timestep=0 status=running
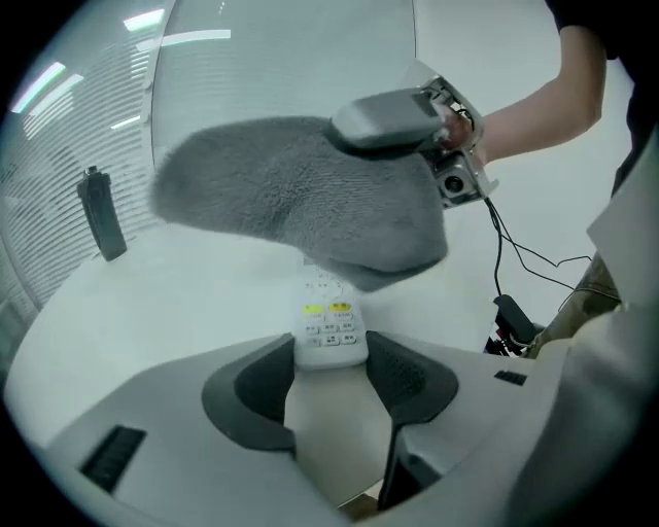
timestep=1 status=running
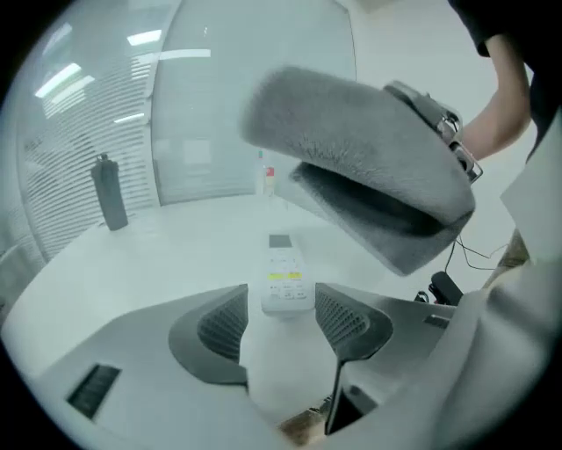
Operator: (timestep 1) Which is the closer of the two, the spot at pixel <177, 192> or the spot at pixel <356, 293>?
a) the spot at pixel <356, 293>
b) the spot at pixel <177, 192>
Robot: a)
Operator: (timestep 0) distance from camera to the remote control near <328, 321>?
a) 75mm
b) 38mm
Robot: a)
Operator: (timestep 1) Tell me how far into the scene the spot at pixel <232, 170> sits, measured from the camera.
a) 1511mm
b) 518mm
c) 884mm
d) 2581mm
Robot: b)
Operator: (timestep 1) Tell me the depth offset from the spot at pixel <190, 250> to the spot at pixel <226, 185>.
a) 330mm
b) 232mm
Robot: a)
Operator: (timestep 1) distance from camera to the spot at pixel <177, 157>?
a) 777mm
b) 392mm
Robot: b)
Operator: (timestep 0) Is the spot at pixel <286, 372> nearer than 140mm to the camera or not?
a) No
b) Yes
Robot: b)
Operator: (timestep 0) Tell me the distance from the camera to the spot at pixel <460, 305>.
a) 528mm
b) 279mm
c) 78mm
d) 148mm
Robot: d)
